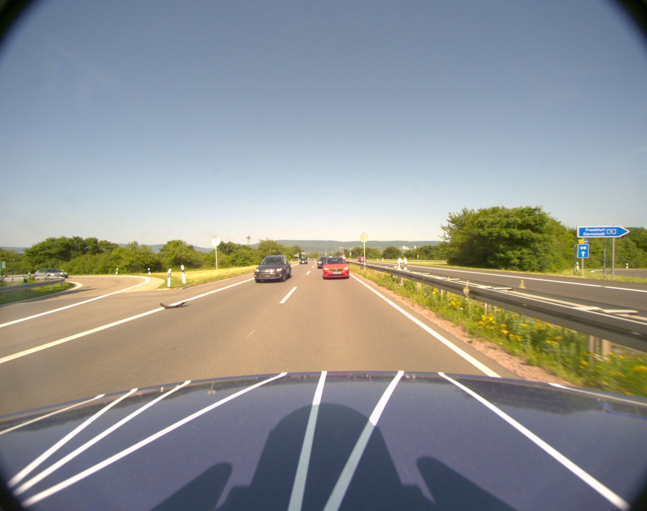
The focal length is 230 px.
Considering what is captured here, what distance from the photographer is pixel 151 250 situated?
47227mm

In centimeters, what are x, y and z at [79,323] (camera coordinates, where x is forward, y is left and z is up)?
(646, 698, -187)

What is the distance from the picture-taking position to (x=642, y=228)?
53.6 meters

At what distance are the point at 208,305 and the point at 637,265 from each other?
7439 cm

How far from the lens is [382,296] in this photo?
356 inches

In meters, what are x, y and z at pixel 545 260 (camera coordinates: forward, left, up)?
(22.37, -21.74, -0.21)

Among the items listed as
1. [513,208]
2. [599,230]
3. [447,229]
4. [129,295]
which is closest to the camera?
[129,295]

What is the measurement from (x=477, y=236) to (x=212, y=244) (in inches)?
1185

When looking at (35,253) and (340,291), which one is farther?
(35,253)

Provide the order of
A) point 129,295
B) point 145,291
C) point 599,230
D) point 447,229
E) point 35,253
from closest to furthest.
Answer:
point 129,295 → point 145,291 → point 599,230 → point 447,229 → point 35,253

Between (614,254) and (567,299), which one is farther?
(614,254)

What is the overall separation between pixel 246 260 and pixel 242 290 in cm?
5714

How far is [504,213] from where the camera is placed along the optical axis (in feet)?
80.5

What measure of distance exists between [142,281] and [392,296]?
23557 millimetres

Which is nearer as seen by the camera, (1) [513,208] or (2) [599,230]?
(2) [599,230]

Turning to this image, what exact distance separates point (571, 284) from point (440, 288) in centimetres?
1168

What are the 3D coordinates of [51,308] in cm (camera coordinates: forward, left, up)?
(945, 1136, -208)

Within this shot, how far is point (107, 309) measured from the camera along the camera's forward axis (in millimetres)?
8294

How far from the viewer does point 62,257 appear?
5562 cm

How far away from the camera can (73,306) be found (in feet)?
31.0

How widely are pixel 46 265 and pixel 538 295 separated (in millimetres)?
87658

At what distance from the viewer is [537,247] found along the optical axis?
70.7 ft

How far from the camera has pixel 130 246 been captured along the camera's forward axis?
45.9m
